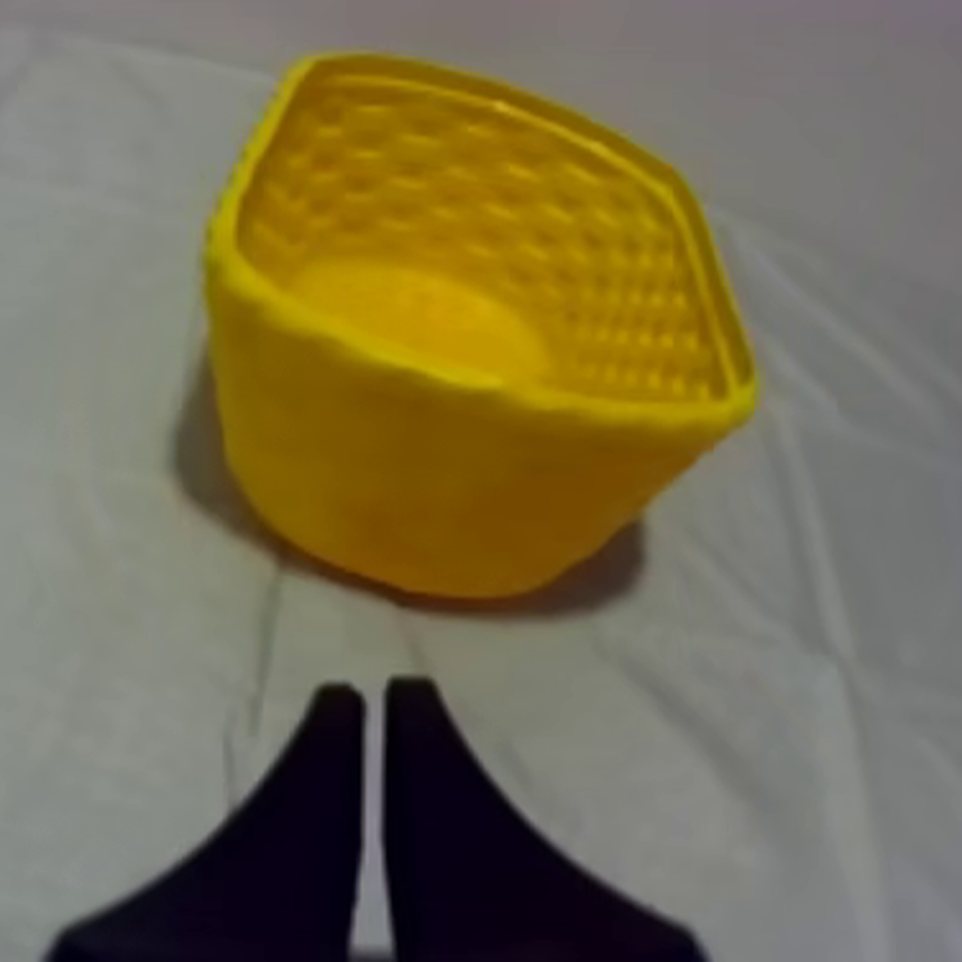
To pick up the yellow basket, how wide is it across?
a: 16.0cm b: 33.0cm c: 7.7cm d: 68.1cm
a
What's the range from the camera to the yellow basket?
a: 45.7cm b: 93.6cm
a
